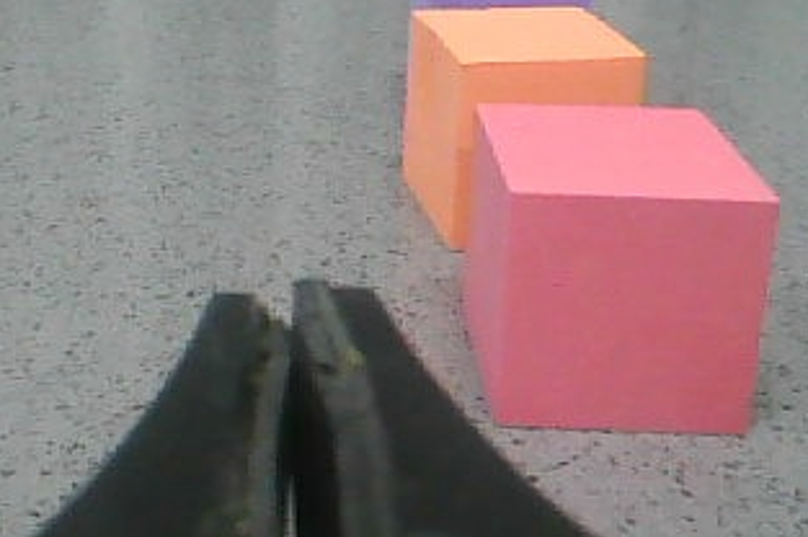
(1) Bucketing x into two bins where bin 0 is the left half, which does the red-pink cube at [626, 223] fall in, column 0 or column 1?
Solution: column 1
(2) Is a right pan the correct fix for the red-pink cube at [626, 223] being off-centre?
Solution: yes
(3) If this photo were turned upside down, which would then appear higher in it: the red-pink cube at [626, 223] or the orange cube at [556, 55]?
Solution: the red-pink cube
